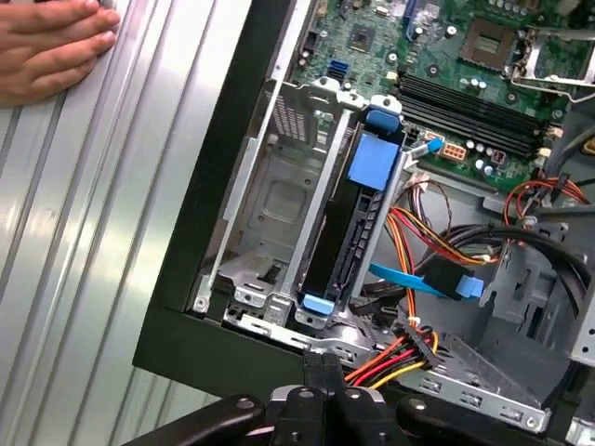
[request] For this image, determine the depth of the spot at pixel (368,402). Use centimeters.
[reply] 11
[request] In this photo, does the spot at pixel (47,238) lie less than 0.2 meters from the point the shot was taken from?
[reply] no
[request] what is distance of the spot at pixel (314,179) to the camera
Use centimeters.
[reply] 35
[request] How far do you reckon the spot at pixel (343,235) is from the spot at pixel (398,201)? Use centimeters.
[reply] 16
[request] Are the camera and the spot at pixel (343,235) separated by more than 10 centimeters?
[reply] yes
